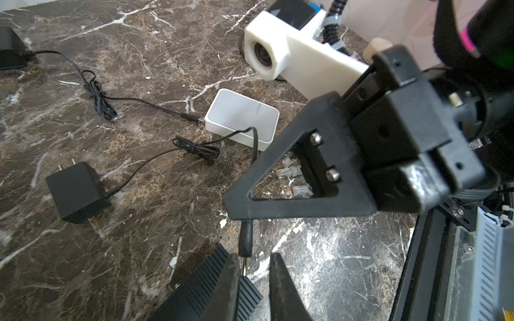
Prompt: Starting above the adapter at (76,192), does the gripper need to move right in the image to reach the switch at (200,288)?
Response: Yes.

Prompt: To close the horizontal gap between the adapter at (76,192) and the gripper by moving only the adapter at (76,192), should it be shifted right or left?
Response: Right.

